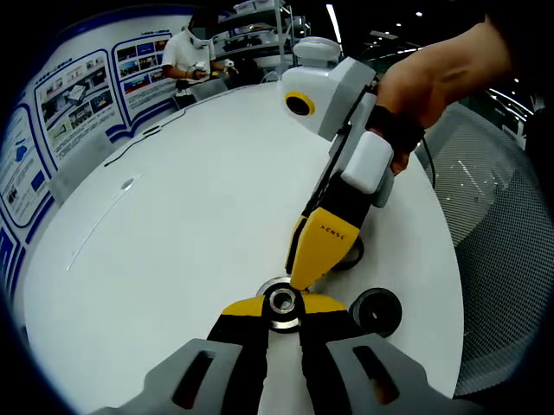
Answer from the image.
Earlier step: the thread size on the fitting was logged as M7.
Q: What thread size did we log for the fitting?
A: The fitting's thread size was logged as M7.
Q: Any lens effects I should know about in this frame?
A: Strong fisheye distortion, dark corners
Q: Between pixel (286, 182) and pixel (272, 273), which is further from where the shot was taken? Tell me briefly.
A: I'd go with pixel (286, 182).
Q: Is pixel (251, 134) out past 30 centimeters from the camera?
A: Yep
Q: Say which is nearer to the lens: pixel (249, 272) or pixel (321, 144). Tell me briefly.
A: Pixel (249, 272), I think.
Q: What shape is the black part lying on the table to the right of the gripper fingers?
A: Round, like a short hollow cylinder
Q: Quick one: the small metal wheel at (280, 303) nearer the lens than pixel (296, 182)?
A: Yep
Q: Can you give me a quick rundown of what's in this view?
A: A gripper with yellow-tipped fingers is at a metal ring-shaped part on a white table, with black ring-shaped parts nearby. Someone's hand holds a second yellow, black and white device that reaches in to the same spot. In the background there's a person in a white top, some shelving and posters on the wall.
